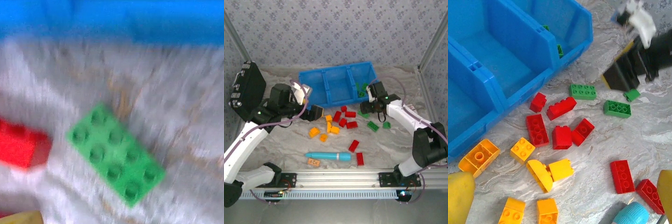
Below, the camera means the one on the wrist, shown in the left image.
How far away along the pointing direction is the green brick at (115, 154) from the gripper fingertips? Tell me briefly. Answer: The axial distance from the jaws to the green brick at (115, 154) is 3.1 inches.
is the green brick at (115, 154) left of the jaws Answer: Yes.
